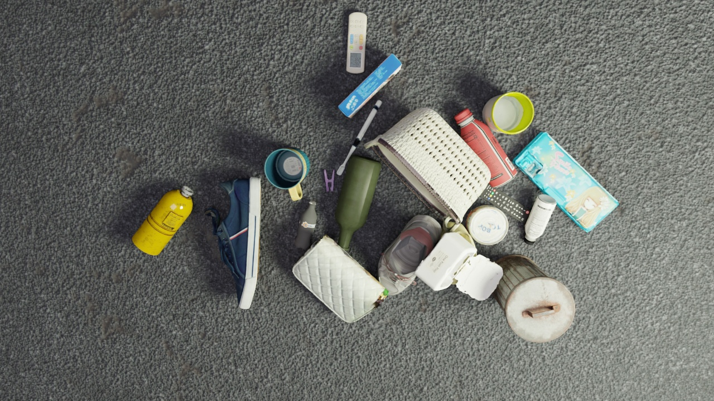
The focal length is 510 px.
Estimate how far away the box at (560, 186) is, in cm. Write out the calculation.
Opposite edges: (526, 145), (603, 219)
Physical span across the view ≈ 22.9 cm
Span in pixels = √((603 − 526)² + (219 − 145)²) = 107 px
Distance = focal length × physical span ÷ span in pixels = 510 × 22.9 ÷ 107 = 109.1 cm
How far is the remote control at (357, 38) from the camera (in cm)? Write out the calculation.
Opposite edges: (358, 12), (354, 73)
Physical span across the view ≈ 13.2 cm
Span in pixels = √((358 − 354)² + (73 − 12)²) = 61 px
Distance = focal length × physical span ÷ span in pixels = 510 × 13.2 ÷ 61 = 110.4 cm
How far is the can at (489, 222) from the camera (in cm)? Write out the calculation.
Opposite edges: (465, 225), (509, 225)
Physical span across the view ≈ 9.6 cm
Span in pixels = 509 − 465 = 44 px
Distance = focal length × physical span ÷ span in pixels = 510 × 9.6 ÷ 44 = 111.3 cm
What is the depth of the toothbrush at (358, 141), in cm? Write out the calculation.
Opposite edges: (380, 100), (337, 175)
Physical span across the view ≈ 19.0 cm
Span in pixels = √((380 − 337)² + (175 − 100)²) = 86 px
Distance = focal length × physical span ÷ span in pixels = 510 × 19.0 ÷ 86 = 112.7 cm
